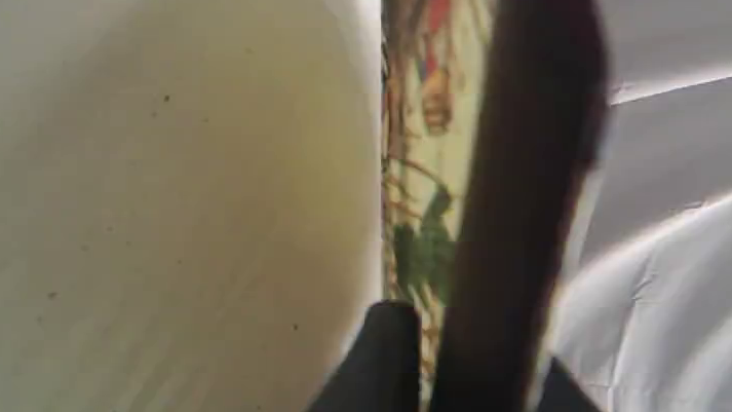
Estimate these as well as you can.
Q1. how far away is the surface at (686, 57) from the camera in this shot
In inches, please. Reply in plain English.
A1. Relative to the camera, the surface at (686, 57) sits at a depth of 54.6 in.

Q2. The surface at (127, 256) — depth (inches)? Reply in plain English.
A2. The estimated depth of the surface at (127, 256) from the camera is 10.1 in.

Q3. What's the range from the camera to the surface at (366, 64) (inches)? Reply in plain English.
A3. The surface at (366, 64) has a depth from the camera of 15.1 in.

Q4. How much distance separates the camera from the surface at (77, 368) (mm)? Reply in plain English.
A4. From where the picture was taken, the surface at (77, 368) is about 251 mm away.

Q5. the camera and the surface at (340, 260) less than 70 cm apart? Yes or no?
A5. yes

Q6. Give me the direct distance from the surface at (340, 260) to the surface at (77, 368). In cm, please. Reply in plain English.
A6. The 3D distance between the surface at (340, 260) and the surface at (77, 368) comes to 18.3 cm.

